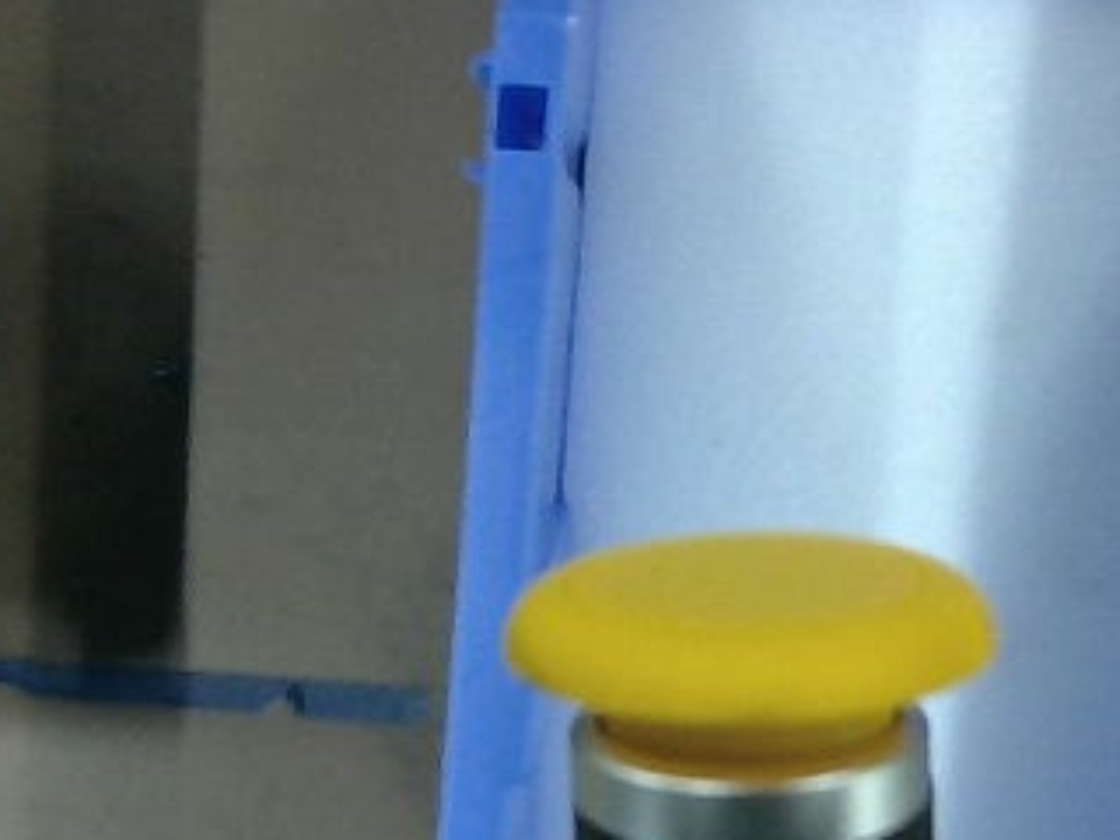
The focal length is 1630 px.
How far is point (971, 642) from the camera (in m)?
0.15
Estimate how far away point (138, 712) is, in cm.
41.5
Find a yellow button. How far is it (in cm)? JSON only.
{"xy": [712, 649], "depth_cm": 13.9}
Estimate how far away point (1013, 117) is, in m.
0.37
